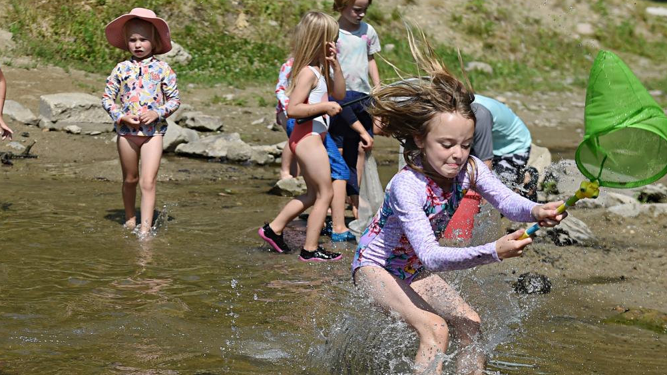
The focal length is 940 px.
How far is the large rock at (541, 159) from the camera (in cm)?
1064.1
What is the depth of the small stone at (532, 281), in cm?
680.5
